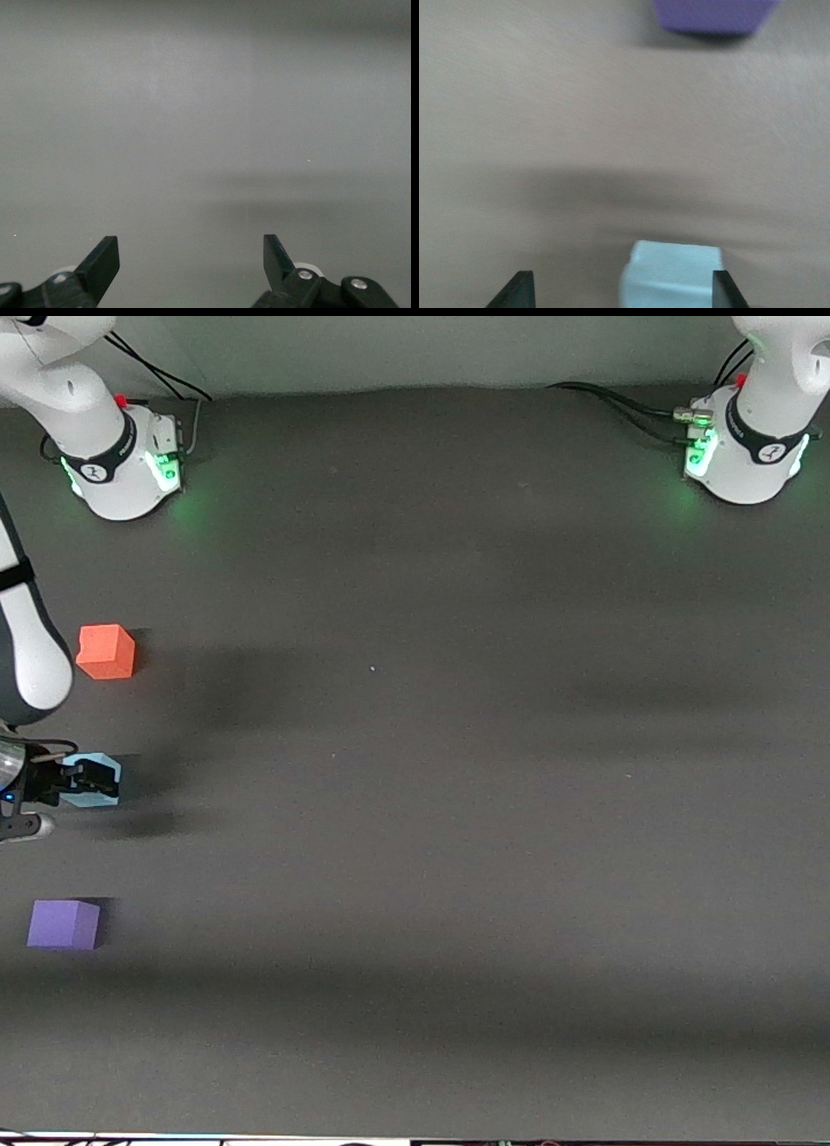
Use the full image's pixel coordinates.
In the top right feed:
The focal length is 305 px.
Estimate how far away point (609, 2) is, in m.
0.20
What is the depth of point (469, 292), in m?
0.26
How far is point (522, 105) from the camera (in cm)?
22.6
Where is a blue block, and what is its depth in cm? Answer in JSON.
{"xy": [669, 306], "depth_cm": 18.9}
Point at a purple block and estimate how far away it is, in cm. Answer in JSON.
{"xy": [714, 5], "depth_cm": 16.3}
